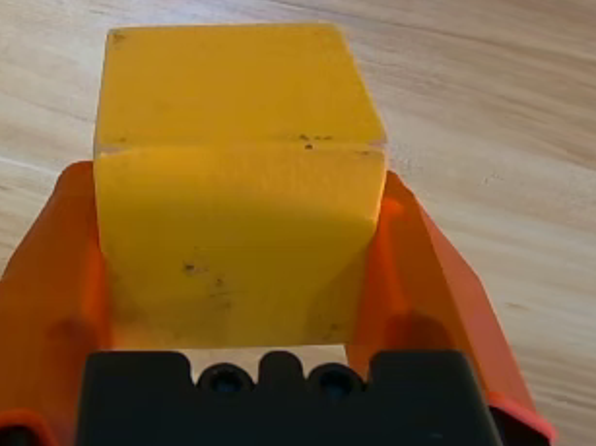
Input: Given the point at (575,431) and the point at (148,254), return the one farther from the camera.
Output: Of the two, the point at (575,431) and the point at (148,254), the farther is the point at (575,431).
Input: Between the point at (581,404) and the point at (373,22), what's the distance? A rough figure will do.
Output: Between the point at (581,404) and the point at (373,22), the distance is 9 in.
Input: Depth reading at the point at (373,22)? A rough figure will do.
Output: Along the camera's viewing axis, the point at (373,22) is 11 in out.
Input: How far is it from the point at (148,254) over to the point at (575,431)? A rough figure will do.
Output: The point at (148,254) and the point at (575,431) are 13 in apart.
